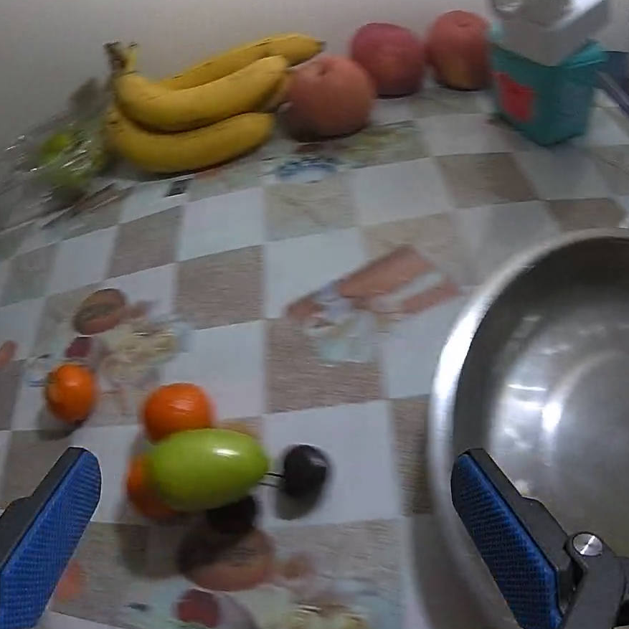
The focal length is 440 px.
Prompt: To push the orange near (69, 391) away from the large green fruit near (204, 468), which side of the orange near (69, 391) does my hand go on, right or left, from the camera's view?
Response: Right

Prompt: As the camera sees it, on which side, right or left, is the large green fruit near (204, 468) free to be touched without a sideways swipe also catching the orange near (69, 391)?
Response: Right

